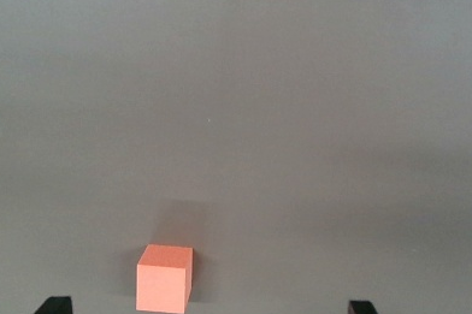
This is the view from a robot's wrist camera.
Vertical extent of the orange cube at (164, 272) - 5.7 centimeters
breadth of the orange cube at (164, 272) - 6.5 centimeters
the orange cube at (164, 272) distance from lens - 57.0 centimeters
